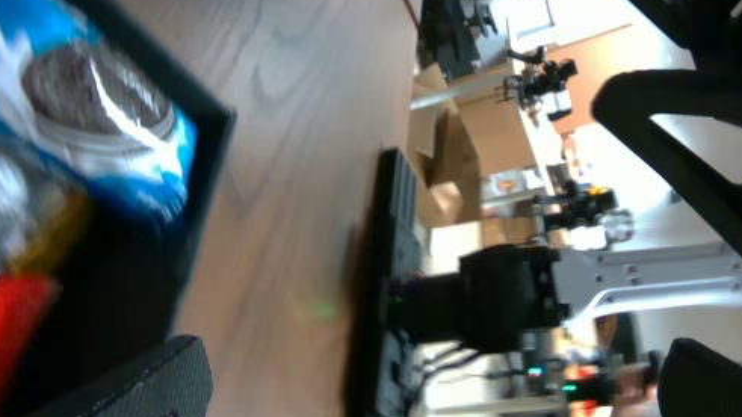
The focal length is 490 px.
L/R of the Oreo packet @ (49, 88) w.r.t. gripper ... left
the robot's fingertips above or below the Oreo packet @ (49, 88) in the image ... below
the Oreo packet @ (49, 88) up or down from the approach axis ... up
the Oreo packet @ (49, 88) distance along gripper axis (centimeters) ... 6.5
